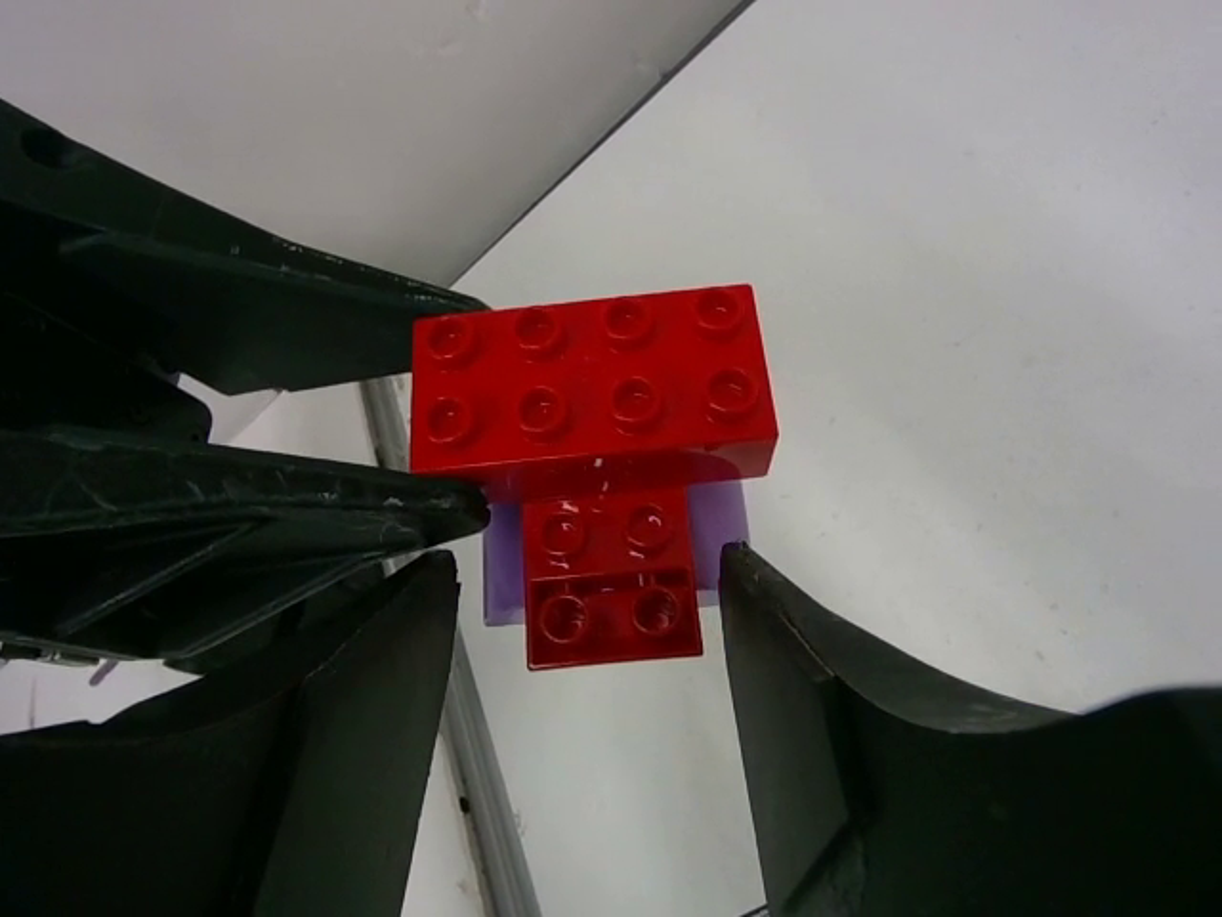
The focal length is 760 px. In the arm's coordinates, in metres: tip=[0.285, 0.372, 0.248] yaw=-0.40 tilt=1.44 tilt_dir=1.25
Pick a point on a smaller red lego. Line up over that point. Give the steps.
Smaller red lego: pixel (611, 574)
Where the gripper would land: (588, 561)
Offset right in the picture: about 0.009 m
Offset up in the picture: about -0.007 m
Picture right, in the arm's axes = (cos(yaw), sin(yaw)) = (cos(-0.40), sin(-0.40)) = (0.921, -0.389)
Picture up, in the arm's axes = (-sin(yaw), cos(yaw)) = (0.389, 0.921)
Move = offset right * picture right + offset up * picture up = 0.009 * (0.921, -0.389) + (-0.007) * (0.389, 0.921) = (0.006, -0.010) m
New position = tip + move = (0.285, 0.372) + (0.006, -0.010) = (0.291, 0.362) m
Length of the move = sqrt(0.006^2 + (-0.010)^2) = 0.012 m
Lined up before moving (within 0.02 m)? 0.012 < 0.02, so yes
